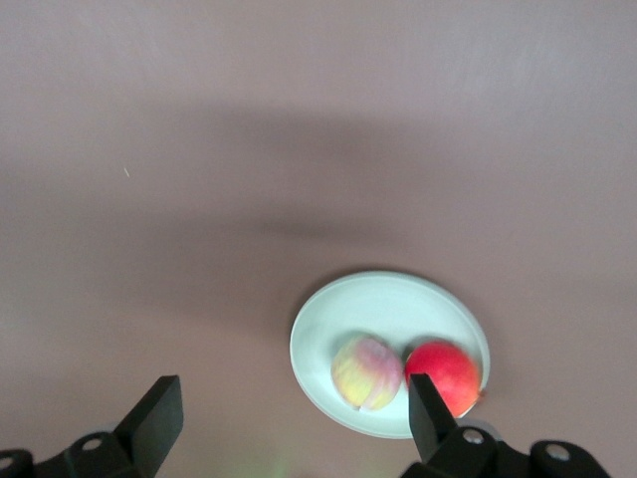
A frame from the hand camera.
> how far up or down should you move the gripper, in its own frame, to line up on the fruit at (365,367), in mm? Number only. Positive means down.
100
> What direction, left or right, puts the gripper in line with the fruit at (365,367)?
right
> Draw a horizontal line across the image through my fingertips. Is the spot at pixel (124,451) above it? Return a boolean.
false
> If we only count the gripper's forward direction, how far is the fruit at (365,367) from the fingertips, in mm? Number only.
227
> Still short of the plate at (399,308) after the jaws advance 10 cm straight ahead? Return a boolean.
true
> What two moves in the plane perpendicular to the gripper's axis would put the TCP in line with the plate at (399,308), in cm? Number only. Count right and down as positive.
[10.2, 4.7]
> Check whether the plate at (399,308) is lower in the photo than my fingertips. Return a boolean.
false
